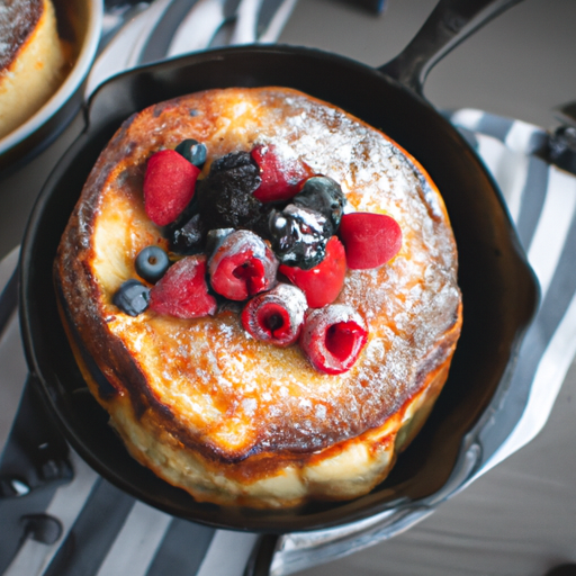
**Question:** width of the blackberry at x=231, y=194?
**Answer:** 24 mm

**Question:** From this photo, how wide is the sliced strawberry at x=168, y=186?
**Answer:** 17 mm

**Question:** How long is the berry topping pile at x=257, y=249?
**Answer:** 80 mm

